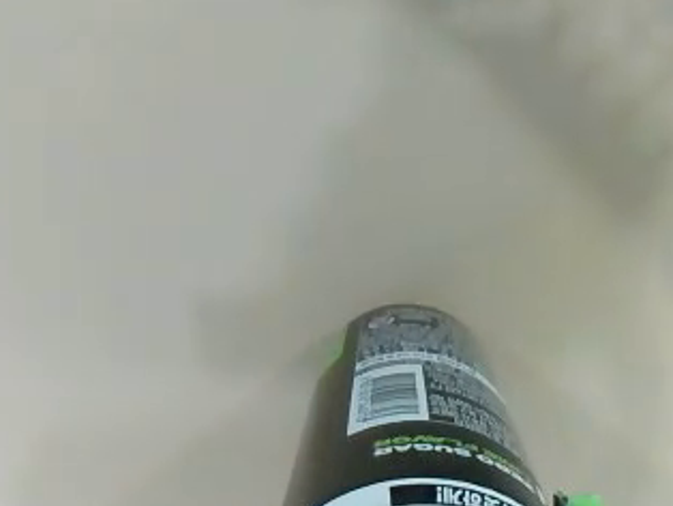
How far apart are pixel (54, 440) and pixel (292, 86) in real space, point to point?
(1) 52.3 cm
(2) 23.2 cm
(3) 15.4 cm
(4) 34.8 cm
3
need distance pixel (549, 35) to pixel (185, 11)
(1) 6.7 cm
(2) 3.7 cm
(3) 11.9 cm
(4) 2.1 cm
3
How far from the camera would you say pixel (556, 335) is?
(1) 14.2 cm
(2) 25.7 cm
2
What depth does the camera see pixel (247, 344) at?
(1) 57.1 cm
(2) 26.2 cm
2
